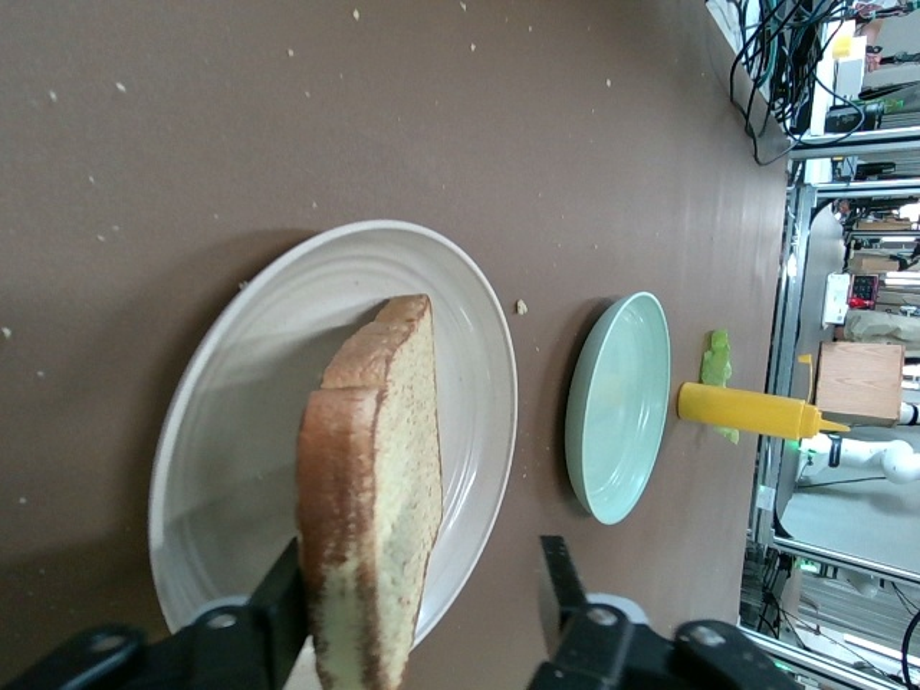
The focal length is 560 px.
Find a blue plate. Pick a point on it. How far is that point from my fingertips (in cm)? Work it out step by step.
Where the fingertips would meet: pixel (429, 561), depth ≈ 16.4 cm
Blue plate: pixel (621, 381), depth ≈ 50.9 cm
Ahead = object depth - fingertip depth = 50.9 - 16.4 = 34.5 cm
Right of the fingertips ≈ 15.4 cm
Down from the fingertips ≈ -3.4 cm
Total distance = √(ahead² + right² + down²) = √(34.5² + 15.4² + (-3.4)²) = 37.9 cm
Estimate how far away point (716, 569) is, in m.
1.083
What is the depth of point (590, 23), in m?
0.400
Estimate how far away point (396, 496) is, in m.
0.154
